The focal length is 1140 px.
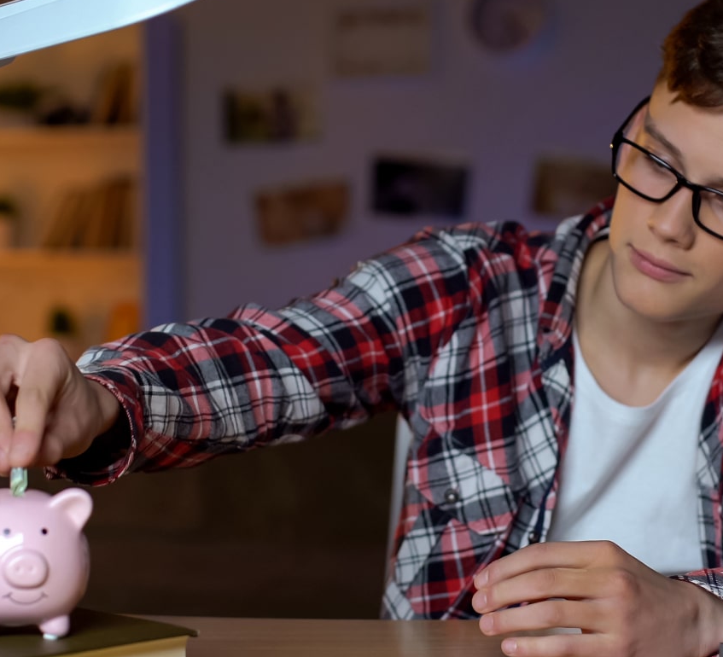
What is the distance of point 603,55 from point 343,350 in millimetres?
3601

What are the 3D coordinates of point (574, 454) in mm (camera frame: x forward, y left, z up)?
(1345, -251, -149)

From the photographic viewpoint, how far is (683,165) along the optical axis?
3.83 ft

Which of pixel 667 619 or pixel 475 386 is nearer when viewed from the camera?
pixel 667 619

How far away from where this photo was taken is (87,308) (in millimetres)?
5032

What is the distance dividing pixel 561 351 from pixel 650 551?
0.86ft

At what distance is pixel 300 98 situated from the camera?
15.7 ft

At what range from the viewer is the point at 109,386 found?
906 millimetres

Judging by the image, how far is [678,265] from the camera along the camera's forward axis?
119 cm

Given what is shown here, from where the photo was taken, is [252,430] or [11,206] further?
[11,206]

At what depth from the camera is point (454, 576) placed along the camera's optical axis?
4.25 feet

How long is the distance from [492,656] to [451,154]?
3898 millimetres

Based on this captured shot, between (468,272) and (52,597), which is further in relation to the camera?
(468,272)

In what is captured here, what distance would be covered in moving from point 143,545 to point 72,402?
1.50 m

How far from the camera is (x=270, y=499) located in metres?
2.29

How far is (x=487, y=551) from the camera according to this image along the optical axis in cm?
128

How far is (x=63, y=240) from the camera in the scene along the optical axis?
4.83 metres

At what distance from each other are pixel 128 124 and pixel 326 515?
2.89m

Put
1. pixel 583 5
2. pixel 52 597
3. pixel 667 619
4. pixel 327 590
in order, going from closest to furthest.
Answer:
pixel 52 597, pixel 667 619, pixel 327 590, pixel 583 5

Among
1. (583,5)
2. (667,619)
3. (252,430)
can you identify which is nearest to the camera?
(667,619)

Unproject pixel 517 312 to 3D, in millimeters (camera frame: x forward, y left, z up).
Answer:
(1362, -186, 19)

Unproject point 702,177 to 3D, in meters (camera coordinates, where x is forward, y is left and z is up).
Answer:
(1.16, -0.34, 0.15)

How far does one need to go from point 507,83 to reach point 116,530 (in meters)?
2.91
